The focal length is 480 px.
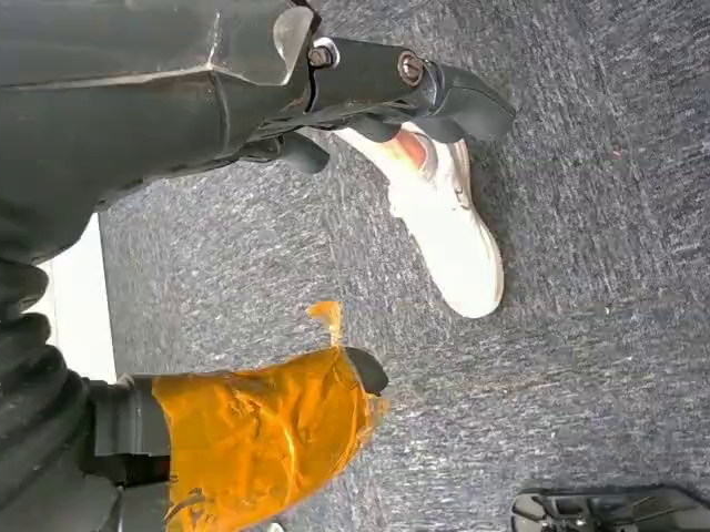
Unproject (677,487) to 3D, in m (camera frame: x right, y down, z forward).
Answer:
(0.366, 0.252, 0.521)

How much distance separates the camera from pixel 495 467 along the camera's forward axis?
66.8cm

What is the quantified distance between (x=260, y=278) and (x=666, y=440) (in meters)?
0.77

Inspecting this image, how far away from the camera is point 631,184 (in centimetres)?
55.6

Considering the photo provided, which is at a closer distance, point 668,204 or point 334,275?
point 668,204

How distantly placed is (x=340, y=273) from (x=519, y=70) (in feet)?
1.45

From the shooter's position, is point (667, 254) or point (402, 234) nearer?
point (667, 254)

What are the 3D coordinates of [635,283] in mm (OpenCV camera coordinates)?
(333, 20, 553)

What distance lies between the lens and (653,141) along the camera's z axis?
1.778 ft

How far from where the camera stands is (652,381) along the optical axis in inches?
21.22

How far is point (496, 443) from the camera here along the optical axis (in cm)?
66.7

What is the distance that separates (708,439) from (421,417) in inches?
14.95

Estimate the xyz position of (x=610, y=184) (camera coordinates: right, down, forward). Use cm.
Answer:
(31.4, -10.0, 57.2)

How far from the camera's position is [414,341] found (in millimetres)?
763

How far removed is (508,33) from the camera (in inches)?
26.13

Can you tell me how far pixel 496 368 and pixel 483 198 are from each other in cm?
24.3

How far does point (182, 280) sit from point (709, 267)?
1105 millimetres

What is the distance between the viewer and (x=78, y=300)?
1.52m

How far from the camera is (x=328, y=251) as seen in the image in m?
0.90
